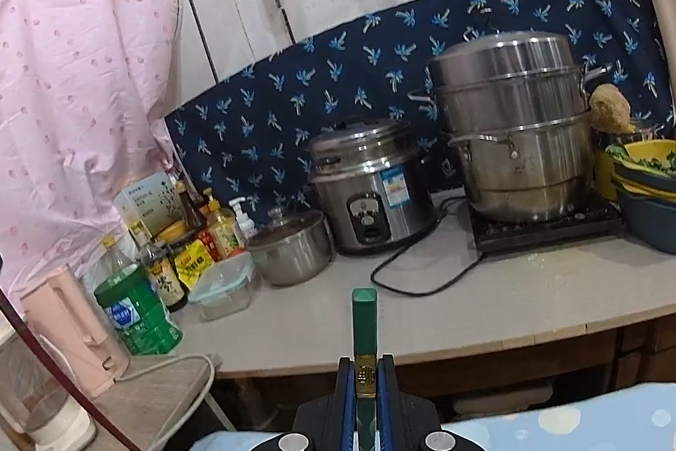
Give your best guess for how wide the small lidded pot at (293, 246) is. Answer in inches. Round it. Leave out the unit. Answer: 7
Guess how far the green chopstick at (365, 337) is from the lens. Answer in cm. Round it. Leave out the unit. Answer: 10
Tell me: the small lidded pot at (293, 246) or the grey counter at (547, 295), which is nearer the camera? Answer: grey counter
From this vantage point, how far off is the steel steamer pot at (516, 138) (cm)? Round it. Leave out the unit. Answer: 52
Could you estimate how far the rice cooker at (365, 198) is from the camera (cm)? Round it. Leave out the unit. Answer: 72
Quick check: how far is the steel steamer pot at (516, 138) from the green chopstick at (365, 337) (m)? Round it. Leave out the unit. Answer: 0.53
